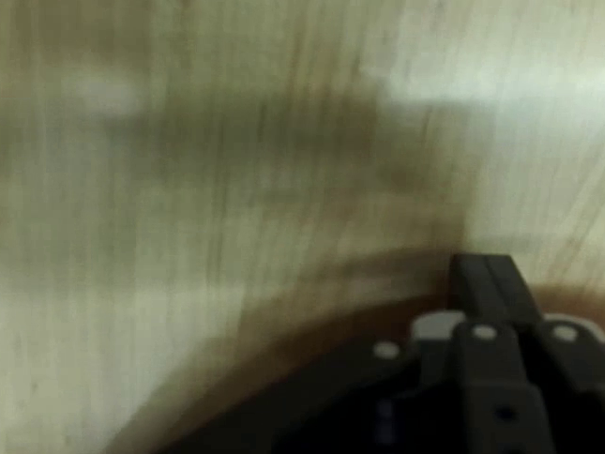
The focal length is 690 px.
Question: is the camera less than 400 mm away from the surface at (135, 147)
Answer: Yes.

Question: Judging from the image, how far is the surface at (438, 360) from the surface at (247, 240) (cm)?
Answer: 6.2 cm.

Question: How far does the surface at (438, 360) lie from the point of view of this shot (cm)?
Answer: 12.4 cm.

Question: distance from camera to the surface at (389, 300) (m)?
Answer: 0.180 m.

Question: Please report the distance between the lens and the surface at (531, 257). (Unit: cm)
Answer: 18.1 cm.

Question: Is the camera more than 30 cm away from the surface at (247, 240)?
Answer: No.

